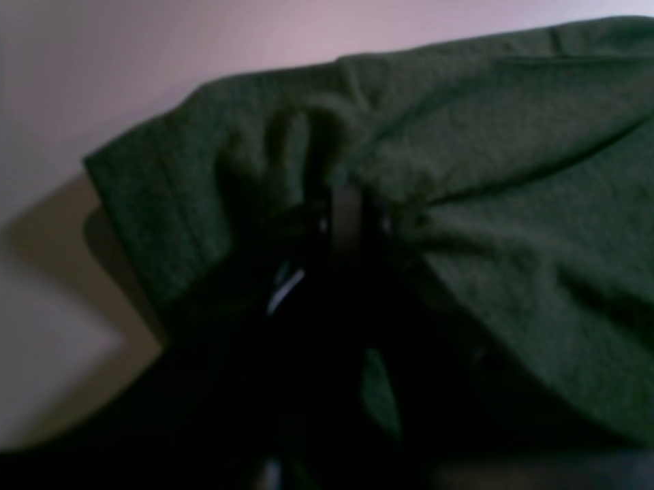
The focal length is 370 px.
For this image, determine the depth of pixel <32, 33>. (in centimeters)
Its depth is about 12.2 cm.
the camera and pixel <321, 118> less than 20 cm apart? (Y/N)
Y
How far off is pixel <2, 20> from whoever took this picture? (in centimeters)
Close to 12.2 cm.
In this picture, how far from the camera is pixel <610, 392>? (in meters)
It's about 0.129 m away.
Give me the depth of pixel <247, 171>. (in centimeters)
Looks like 11.0 cm.
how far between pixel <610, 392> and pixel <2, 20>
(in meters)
About 0.242 m.
